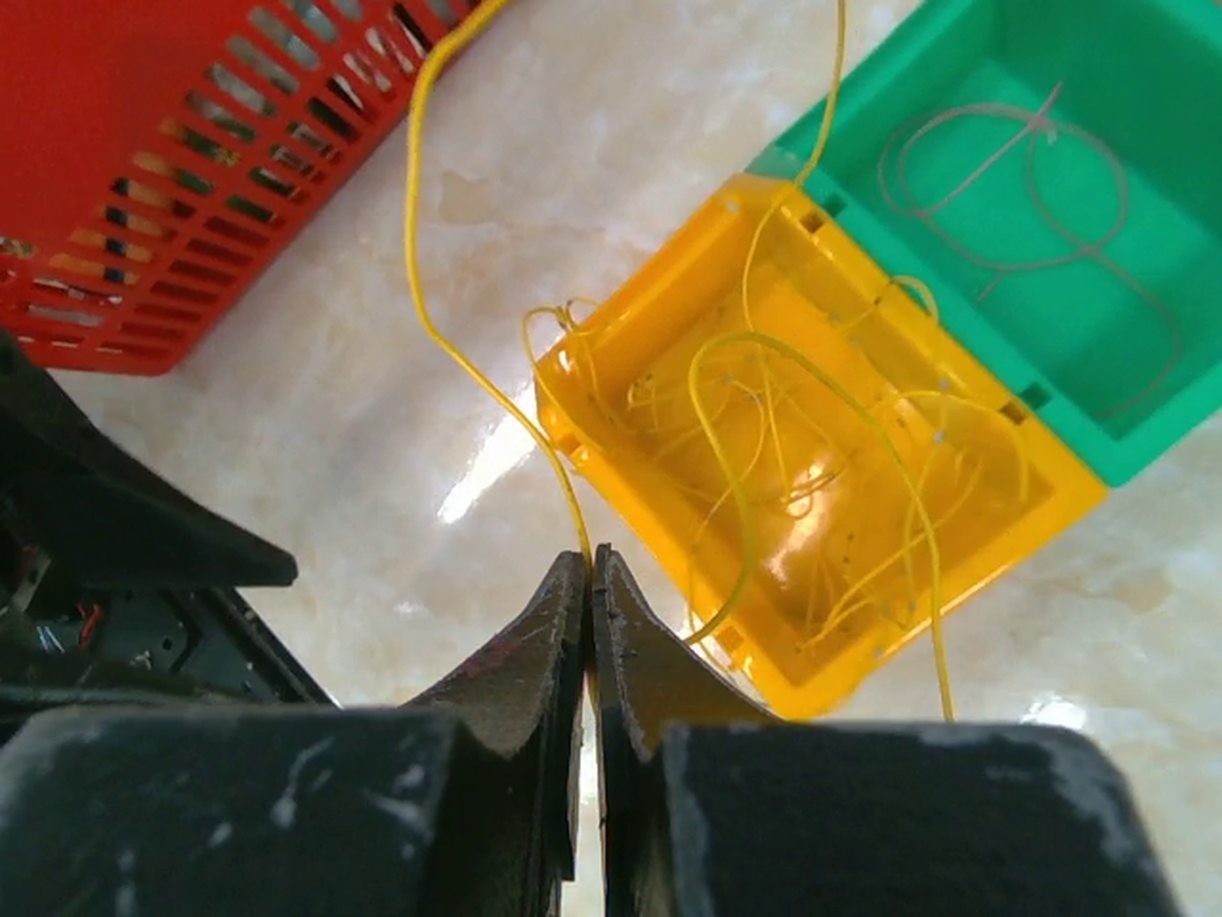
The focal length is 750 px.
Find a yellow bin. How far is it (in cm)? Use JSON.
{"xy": [833, 516], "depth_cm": 31.1}
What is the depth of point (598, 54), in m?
0.373
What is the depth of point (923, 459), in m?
0.301
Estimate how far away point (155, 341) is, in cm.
39.9
